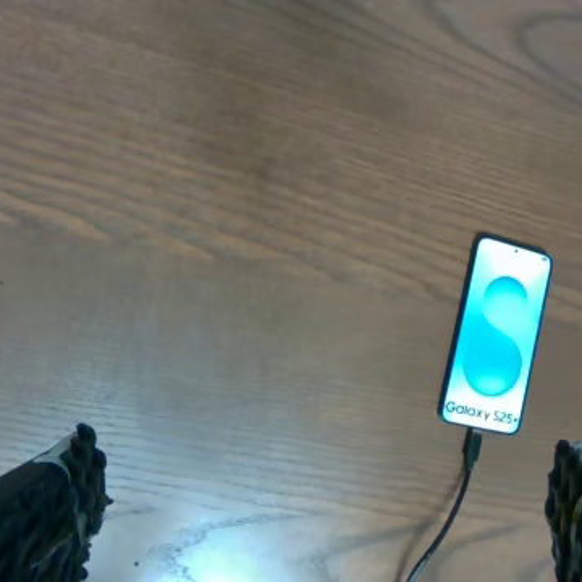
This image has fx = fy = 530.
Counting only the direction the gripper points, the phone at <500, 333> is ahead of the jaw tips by 12.2 inches.
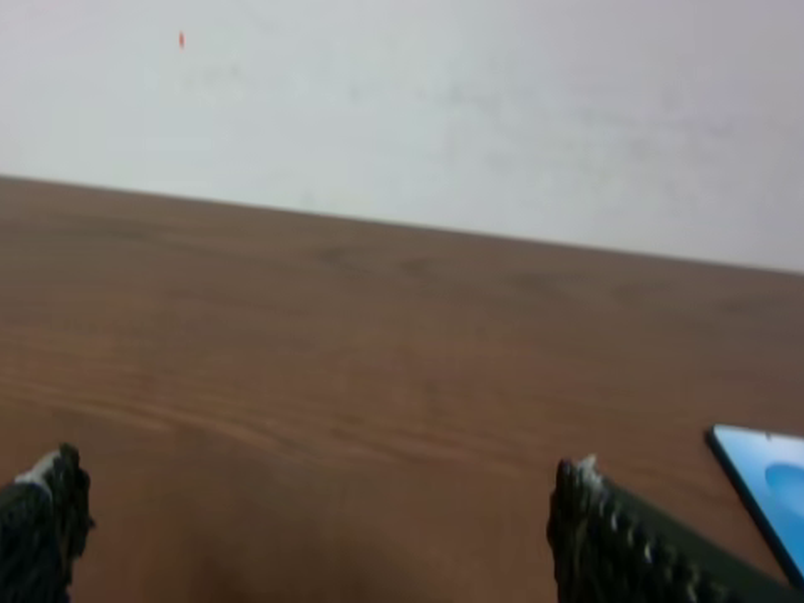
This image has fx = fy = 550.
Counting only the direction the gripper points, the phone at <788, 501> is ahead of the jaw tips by 6.2 inches.
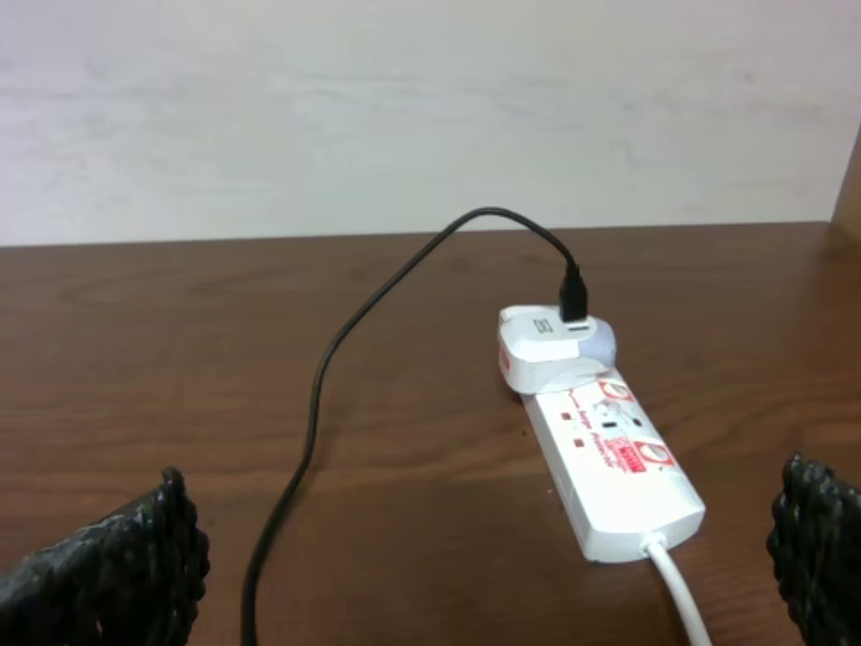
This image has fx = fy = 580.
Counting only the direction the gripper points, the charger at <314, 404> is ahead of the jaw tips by 9.4 inches.
